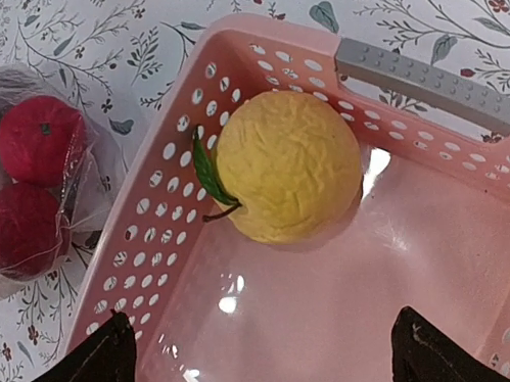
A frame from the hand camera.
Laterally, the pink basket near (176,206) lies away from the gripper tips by 4.6 centimeters left.
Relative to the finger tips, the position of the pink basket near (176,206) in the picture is higher.
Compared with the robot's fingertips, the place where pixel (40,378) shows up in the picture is lower.
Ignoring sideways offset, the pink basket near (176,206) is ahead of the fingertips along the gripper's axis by 9.4 centimeters.
